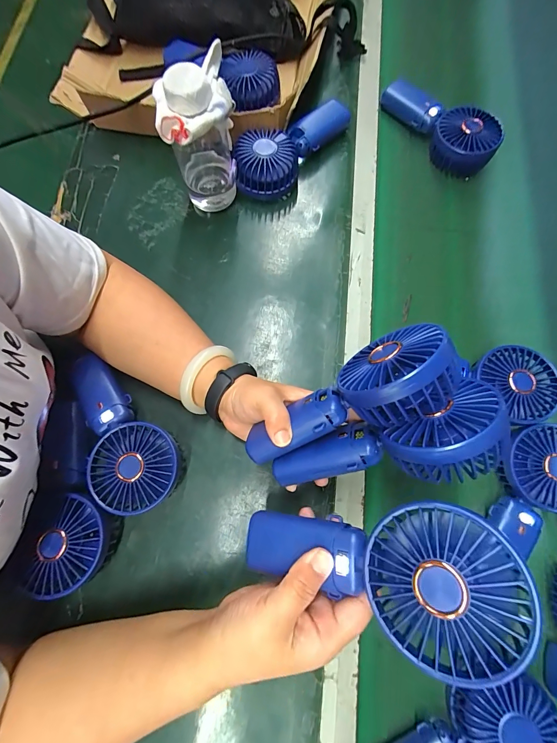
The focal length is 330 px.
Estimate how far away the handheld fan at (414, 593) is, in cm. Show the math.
Endpoints: (257, 511), (524, 671)
True size ≈ 20.9 cm
Apparent size = √((524 - 257)² + (671 - 511)²) = 311 px
Distance = focal length × true size / apparent size = 330 × 20.9 / 311 = 22.2 cm
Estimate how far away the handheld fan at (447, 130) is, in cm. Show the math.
Endpoints: (381, 96), (496, 153)
True size ≈ 19.1 cm
Apparent size = √((496 - 381)² + (153 - 96)²) = 128 px
Distance = focal length × true size / apparent size = 330 × 19.1 / 128 = 49.2 cm
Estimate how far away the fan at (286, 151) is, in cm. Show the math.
Endpoints: (235, 162), (349, 119)
True size ≈ 16.9 cm
Apparent size = √((349 - 235)² + (162 - 119)²) = 122 px
Distance = focal length × true size / apparent size = 330 × 16.9 / 122 = 45.7 cm
